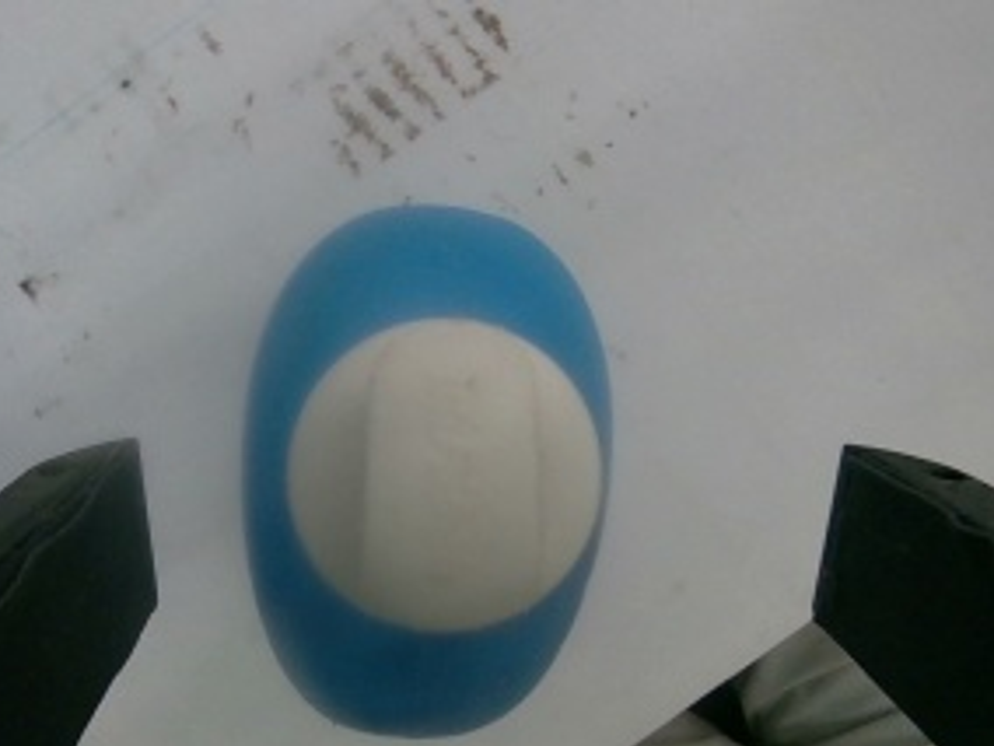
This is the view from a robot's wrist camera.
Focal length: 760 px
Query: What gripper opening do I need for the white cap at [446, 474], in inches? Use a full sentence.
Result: Width-wise, the white cap at [446, 474] comes in at 1.3 inches.
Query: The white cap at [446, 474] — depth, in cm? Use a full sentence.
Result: The white cap at [446, 474] lies at roughly 7.1 centimetres from the camera.
